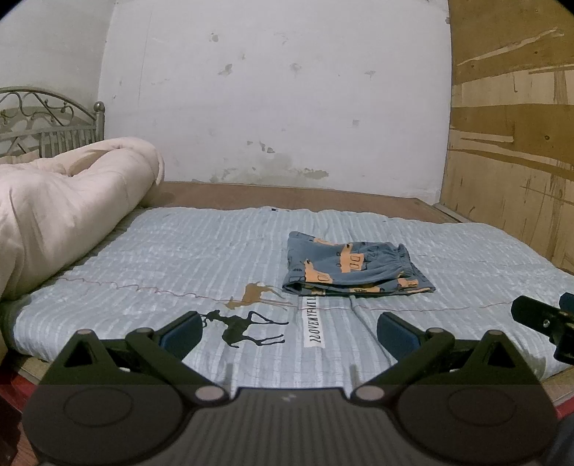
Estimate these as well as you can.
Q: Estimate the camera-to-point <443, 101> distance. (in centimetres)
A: 133.7
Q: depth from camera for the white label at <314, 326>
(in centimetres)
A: 28.4
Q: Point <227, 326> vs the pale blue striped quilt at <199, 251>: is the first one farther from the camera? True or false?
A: false
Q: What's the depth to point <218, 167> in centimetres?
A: 155.4
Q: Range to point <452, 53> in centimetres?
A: 120.3
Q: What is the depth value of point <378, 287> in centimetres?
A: 35.6
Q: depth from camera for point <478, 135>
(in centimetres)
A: 108.2
